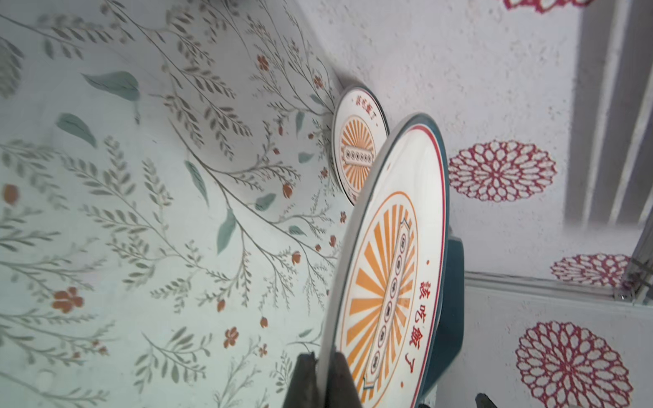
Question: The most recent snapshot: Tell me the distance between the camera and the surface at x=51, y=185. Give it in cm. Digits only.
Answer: 16.3

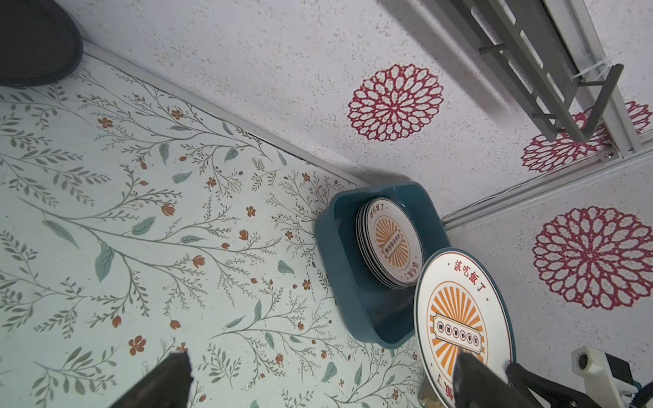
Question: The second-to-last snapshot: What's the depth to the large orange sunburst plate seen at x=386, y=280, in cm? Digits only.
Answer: 15.1

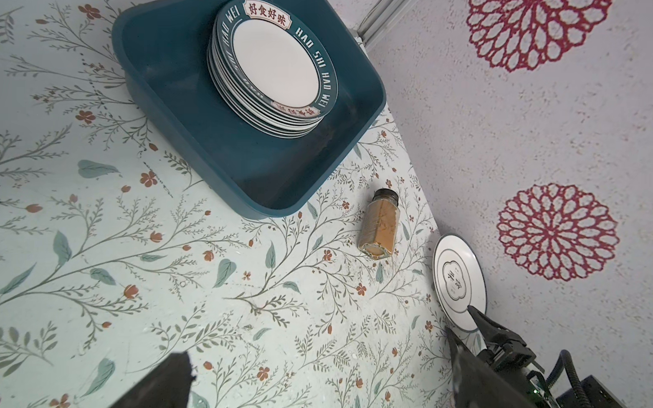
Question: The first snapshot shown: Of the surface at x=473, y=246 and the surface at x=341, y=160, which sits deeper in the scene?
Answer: surface at x=473, y=246

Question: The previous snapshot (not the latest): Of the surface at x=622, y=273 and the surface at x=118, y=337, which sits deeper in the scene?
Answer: surface at x=622, y=273

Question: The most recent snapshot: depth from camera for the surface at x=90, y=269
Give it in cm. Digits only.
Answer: 25.0

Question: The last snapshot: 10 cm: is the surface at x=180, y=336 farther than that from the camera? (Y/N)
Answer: Y

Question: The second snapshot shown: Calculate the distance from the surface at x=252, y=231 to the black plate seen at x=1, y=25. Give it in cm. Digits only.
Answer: 35.9

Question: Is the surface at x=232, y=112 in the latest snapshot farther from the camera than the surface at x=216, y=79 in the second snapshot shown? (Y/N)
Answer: N

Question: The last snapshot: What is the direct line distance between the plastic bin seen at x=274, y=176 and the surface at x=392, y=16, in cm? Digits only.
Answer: 49.0

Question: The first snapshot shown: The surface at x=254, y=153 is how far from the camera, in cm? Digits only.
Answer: 28.3

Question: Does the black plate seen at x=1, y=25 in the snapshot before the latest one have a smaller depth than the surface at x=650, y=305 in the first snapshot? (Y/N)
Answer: Y

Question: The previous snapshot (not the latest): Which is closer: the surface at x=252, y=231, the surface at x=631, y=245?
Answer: surface at x=252, y=231

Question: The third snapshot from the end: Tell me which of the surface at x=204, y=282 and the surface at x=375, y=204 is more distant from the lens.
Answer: surface at x=204, y=282

